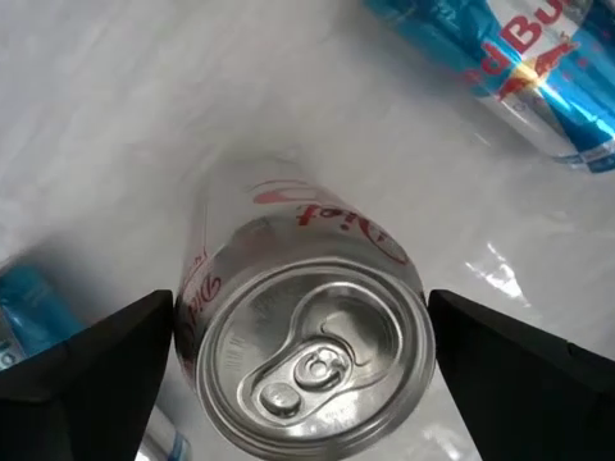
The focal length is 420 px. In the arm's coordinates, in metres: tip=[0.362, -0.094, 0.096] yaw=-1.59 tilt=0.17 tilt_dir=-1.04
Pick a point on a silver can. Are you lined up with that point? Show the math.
Silver can: pixel (304, 337)
Going straight down, the gripper lands at: (296, 307)
Gap right in the image ≈ -0.003 m
Gap up in the image ≈ 0.004 m
Image right, in the arm's axes = (cos(yaw), sin(yaw)) = (cos(-1.59), sin(-1.59)) = (-0.019, -1.000)
Image up, in the arm's axes = (-sin(yaw), cos(yaw)) = (1.000, -0.019)
Move = gap right × image right + gap up × image up = -0.003 × (-0.019, -1.000) + 0.004 × (1.000, -0.019) = (0.004, 0.003) m
Goal = tip + move = (0.362, -0.094) + (0.004, 0.003) = (0.366, -0.091) m
Distance to move = √(0.004² + 0.003²) = 0.005 m
Lined up (within 0.02 m)? 0.005 < 0.02, so yes
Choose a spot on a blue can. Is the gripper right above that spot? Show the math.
Blue can: pixel (5, 319)
Going straight down, the gripper lands at: (296, 307)
Gap right in the image ≈ -0.101 m
Gap up in the image ≈ -0.025 m
Image right, in the arm's axes = (cos(yaw), sin(yaw)) = (cos(-1.59), sin(-1.59)) = (-0.019, -1.000)
Image up, in the arm's axes = (-sin(yaw), cos(yaw)) = (1.000, -0.019)
Move = gap right × image right + gap up × image up = -0.101 × (-0.019, -1.000) + (-0.025) × (1.000, -0.019) = (-0.023, 0.101) m
Goal = tip + move = (0.362, -0.094) + (-0.023, 0.101) = (0.339, 0.007) m
Distance to move = √((-0.023)² + 0.101²) = 0.104 m
Lined up (within 0.02 m)? 0.104 ≥ 0.02, so no
